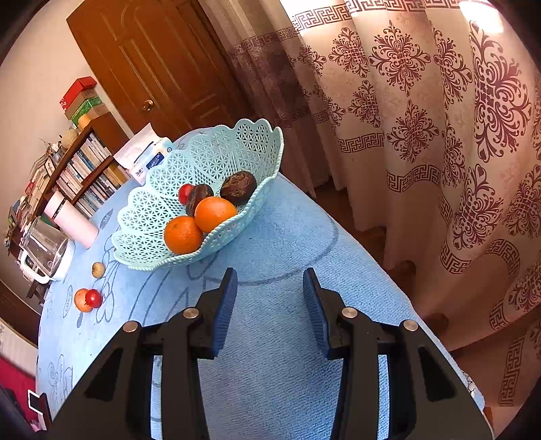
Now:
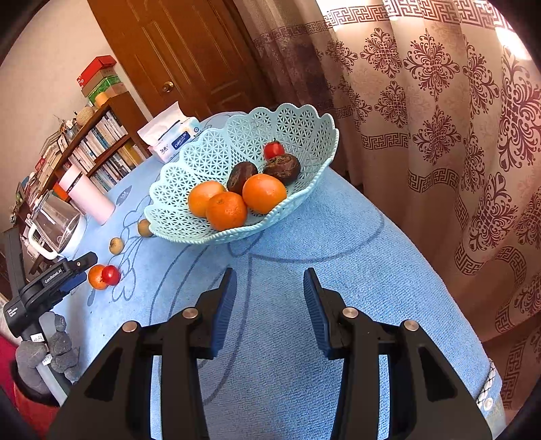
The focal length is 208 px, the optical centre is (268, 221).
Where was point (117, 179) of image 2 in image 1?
[105, 200]
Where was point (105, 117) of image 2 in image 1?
[89, 139]
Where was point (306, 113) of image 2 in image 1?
[261, 127]
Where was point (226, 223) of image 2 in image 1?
[180, 247]
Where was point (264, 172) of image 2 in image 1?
[220, 192]
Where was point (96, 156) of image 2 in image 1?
[83, 178]
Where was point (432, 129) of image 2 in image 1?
[406, 126]
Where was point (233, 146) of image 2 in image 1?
[197, 166]
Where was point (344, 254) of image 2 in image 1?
[289, 274]
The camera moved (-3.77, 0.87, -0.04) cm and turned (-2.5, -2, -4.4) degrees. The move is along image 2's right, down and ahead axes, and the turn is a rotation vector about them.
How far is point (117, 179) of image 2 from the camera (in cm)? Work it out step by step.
In image 1: (105, 200)
Lens distortion: too large to triangulate
Estimated depth ~ 117.6 cm
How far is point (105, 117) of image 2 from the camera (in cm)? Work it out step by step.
In image 1: (89, 139)
Lens distortion: too large to triangulate
Estimated depth ~ 86.2 cm
